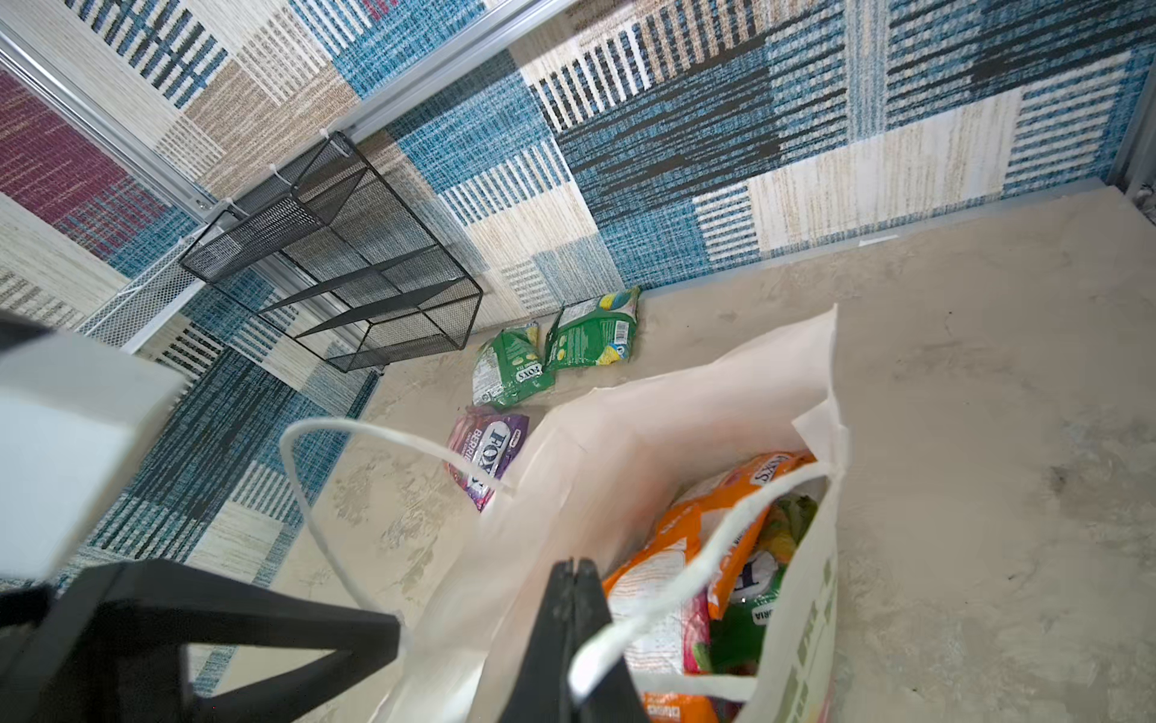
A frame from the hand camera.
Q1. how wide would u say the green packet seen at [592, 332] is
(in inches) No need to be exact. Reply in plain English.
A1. The true width of the green packet seen at [592, 332] is 6 inches.

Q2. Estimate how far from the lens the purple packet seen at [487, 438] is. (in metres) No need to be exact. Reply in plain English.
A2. Along the camera's viewing axis, the purple packet seen at [487, 438] is 0.55 metres out.

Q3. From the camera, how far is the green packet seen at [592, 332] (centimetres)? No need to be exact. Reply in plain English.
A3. The distance between the lens and the green packet seen at [592, 332] is 60 centimetres.

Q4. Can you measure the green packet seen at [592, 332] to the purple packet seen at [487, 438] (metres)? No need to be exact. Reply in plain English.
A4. The estimated distance from the purple packet seen at [487, 438] to the green packet seen at [592, 332] is 0.20 metres.

